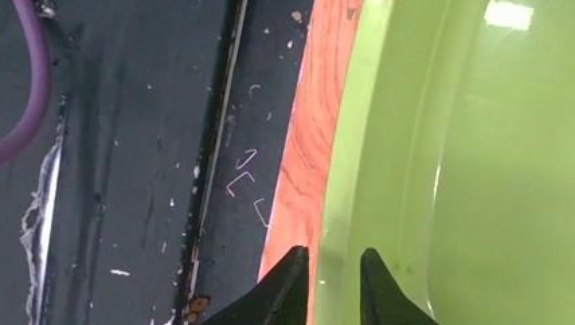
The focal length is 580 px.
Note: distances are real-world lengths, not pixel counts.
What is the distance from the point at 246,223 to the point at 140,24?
0.093 m

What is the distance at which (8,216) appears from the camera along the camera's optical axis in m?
0.273

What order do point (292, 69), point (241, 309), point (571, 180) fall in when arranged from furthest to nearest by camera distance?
point (292, 69), point (571, 180), point (241, 309)

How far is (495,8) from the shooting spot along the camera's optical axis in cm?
21.2

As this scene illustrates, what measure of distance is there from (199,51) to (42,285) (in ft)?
0.424

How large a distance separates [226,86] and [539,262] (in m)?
0.147

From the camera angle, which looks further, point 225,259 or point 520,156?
point 225,259

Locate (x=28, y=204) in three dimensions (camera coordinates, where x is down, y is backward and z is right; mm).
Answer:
(19, -270, -114)

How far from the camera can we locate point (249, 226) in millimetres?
252

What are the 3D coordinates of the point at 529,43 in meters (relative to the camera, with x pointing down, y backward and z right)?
(-0.045, -0.211, 0.092)

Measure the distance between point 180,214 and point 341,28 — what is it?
10.4 cm

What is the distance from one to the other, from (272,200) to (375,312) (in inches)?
6.03

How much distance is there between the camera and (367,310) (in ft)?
0.339

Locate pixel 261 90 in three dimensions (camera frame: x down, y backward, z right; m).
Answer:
(-0.030, -0.244, -0.010)

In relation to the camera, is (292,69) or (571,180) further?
(292,69)

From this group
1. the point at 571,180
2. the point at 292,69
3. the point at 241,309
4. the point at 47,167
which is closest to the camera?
the point at 241,309

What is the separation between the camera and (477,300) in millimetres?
227

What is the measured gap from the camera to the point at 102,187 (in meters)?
0.263

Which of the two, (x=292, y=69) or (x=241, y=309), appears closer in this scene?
(x=241, y=309)

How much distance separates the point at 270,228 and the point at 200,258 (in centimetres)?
3.7

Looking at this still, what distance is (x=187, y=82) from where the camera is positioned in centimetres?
24.8

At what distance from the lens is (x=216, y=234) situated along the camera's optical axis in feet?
0.843

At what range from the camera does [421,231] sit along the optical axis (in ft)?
0.743
